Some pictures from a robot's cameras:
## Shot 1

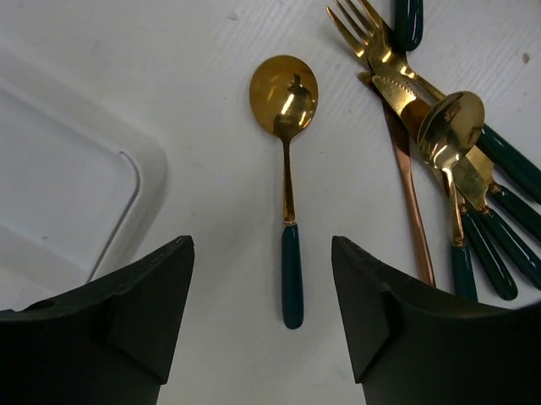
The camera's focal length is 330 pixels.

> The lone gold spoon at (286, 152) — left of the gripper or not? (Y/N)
N.
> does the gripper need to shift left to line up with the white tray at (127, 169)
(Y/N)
Y.
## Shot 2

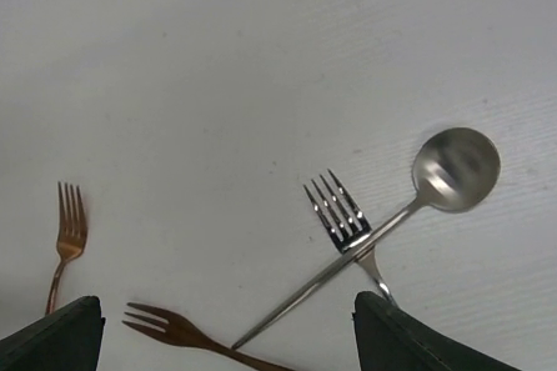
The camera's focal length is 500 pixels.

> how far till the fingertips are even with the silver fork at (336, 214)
About 14.6 cm.
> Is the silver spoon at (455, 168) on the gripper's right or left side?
Right.
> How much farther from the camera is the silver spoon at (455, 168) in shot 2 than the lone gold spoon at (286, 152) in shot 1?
8.8 cm.
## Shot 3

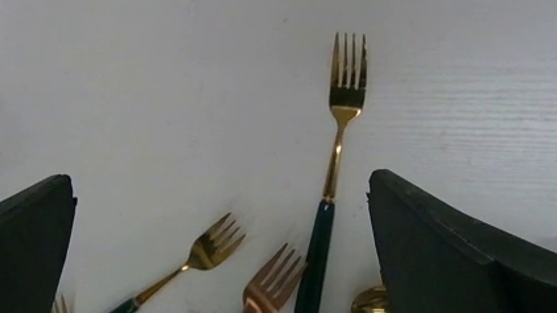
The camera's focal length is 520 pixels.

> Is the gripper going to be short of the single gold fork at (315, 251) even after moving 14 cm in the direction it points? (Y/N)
N.
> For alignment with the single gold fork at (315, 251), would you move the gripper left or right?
Right.
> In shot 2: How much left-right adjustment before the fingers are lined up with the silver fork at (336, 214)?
Right: 6.8 cm.
